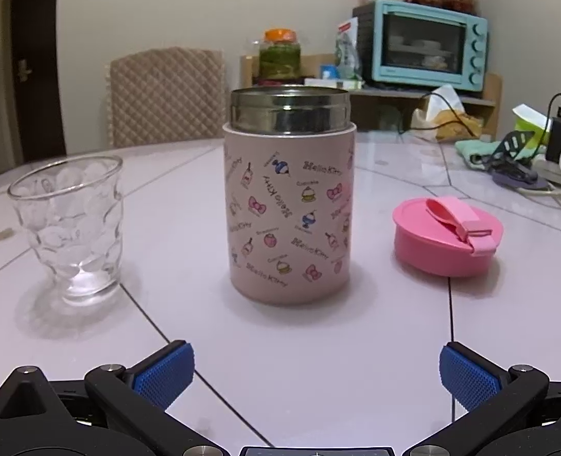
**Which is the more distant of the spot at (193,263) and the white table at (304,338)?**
The spot at (193,263)

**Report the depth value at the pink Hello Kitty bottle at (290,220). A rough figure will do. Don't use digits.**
Twenty-two centimetres

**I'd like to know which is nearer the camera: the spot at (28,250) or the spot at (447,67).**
The spot at (28,250)

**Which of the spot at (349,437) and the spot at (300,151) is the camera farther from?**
The spot at (300,151)

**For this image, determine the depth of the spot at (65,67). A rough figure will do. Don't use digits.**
One hundred twenty-three centimetres

